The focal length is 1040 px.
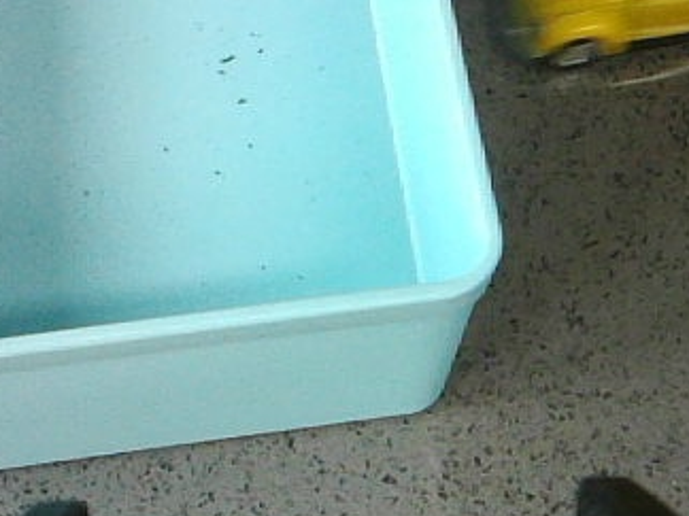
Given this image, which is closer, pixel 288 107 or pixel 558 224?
pixel 558 224

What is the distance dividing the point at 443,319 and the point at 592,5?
16.0 centimetres

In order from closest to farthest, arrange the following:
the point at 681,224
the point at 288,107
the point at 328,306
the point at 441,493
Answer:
the point at 328,306, the point at 441,493, the point at 681,224, the point at 288,107

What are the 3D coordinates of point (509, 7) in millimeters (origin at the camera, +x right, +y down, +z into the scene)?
(61, -92, 388)

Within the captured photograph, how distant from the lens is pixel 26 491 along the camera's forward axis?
1.027 ft

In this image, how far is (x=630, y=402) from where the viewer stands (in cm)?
31.4

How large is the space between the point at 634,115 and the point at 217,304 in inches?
6.20

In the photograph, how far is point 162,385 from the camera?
254mm

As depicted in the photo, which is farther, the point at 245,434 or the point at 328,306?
the point at 245,434

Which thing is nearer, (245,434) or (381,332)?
(381,332)

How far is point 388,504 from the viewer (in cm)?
30.5

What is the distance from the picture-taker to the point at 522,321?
0.329 m

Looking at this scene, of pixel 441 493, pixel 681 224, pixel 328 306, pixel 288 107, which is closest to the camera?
pixel 328 306

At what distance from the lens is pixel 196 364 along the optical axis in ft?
0.794

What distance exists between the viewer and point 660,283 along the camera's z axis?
1.089 feet

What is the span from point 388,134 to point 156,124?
81 millimetres

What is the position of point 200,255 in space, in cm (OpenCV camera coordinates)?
(-4.7, -0.1, 34.3)

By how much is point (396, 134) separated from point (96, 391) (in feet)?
0.497

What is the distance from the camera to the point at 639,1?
34.5 cm

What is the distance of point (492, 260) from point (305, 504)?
0.393ft

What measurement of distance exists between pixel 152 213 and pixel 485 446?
5.31 inches

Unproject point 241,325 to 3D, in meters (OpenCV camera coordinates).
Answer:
(-0.022, 0.015, 0.222)

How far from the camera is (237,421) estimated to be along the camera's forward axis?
0.964ft
